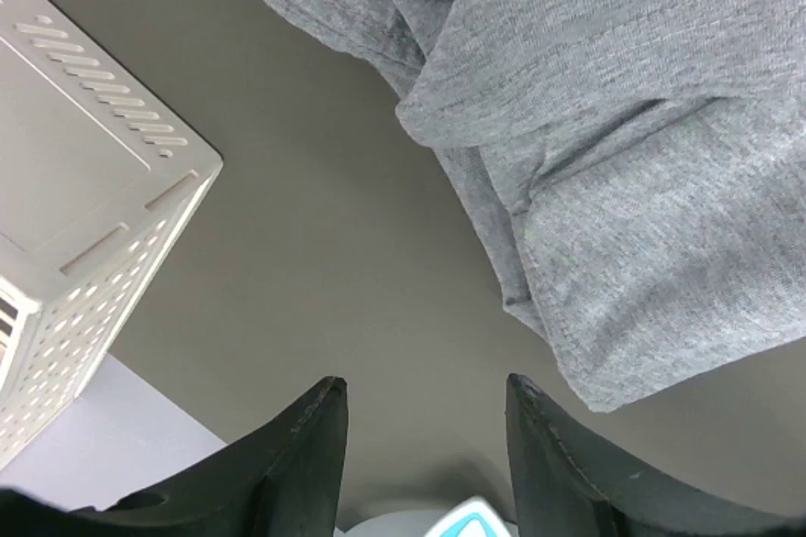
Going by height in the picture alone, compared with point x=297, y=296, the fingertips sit lower.
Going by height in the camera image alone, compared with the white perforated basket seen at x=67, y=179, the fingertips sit lower.
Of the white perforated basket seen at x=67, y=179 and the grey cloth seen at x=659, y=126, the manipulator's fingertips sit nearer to the grey cloth.
